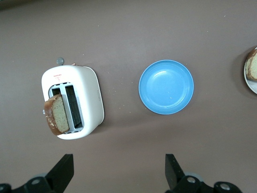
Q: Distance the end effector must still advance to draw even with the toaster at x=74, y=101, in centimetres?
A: 33.0cm or so.
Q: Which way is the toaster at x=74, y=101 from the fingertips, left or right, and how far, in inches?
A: My estimate is 6.5in left.
